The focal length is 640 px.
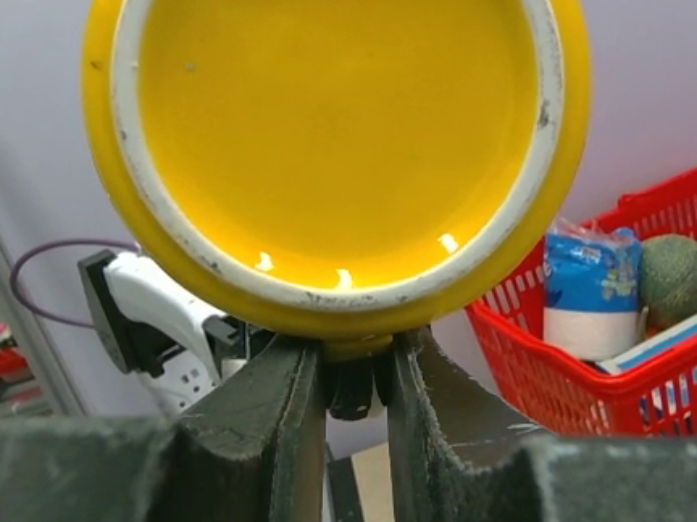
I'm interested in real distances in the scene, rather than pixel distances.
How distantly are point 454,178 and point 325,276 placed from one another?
0.089 ft

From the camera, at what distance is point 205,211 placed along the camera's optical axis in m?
0.10

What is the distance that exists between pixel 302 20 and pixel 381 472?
84.7 cm

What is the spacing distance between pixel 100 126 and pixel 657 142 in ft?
3.00

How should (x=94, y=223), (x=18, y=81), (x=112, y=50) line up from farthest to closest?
(x=94, y=223)
(x=18, y=81)
(x=112, y=50)

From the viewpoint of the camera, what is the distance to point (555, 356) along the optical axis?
1.905 ft

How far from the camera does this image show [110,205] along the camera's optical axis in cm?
80.8

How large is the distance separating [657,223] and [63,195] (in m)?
0.79

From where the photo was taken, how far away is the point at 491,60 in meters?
0.10

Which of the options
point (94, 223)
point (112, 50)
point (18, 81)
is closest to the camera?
point (112, 50)

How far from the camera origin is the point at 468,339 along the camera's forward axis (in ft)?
3.00

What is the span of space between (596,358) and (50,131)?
708 mm

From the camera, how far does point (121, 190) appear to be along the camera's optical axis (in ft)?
0.33

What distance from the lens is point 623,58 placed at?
824 mm

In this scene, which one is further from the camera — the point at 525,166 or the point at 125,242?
the point at 125,242

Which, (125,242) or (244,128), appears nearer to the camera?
(244,128)

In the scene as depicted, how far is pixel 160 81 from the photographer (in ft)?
0.33

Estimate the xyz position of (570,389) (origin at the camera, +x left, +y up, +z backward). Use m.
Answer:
(-0.216, -0.124, -0.615)

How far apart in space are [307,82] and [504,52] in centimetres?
3.3

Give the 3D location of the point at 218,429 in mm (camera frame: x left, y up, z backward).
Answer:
(15, -20, -76)

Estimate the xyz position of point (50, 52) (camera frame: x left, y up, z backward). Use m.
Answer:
(0.351, 0.247, -0.743)

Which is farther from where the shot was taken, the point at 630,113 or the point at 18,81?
the point at 630,113

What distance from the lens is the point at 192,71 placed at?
100 millimetres
